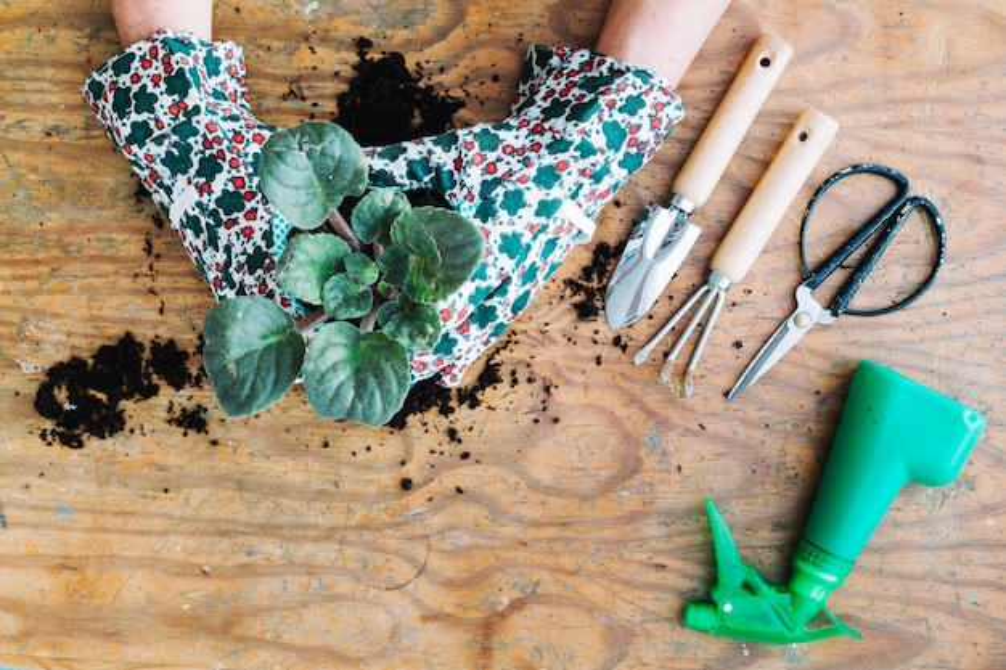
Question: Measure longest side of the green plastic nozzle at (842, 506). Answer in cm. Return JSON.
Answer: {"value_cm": 24.0}

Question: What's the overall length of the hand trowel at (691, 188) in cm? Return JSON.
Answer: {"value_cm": 25.3}

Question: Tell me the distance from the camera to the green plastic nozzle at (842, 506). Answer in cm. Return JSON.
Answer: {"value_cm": 80.3}

